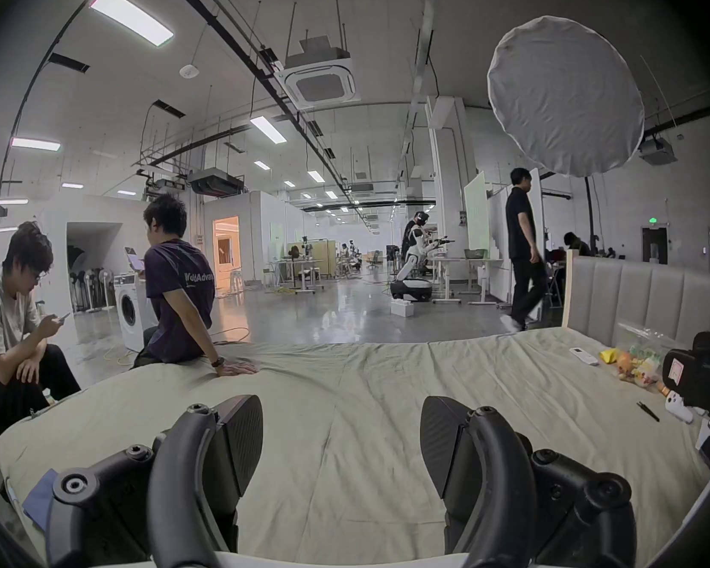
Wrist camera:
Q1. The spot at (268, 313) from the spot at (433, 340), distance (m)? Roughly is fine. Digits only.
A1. 2.6

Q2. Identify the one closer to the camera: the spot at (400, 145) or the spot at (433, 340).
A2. spot at (433, 340)

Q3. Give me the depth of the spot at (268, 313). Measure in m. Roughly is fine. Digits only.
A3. 3.8

